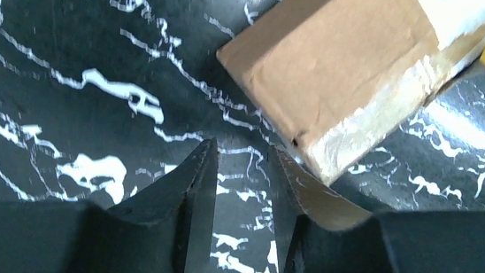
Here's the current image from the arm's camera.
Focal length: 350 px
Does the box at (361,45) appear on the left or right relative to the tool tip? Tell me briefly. Hmm, right.
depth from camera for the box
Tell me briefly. Somewhere near 150 mm.
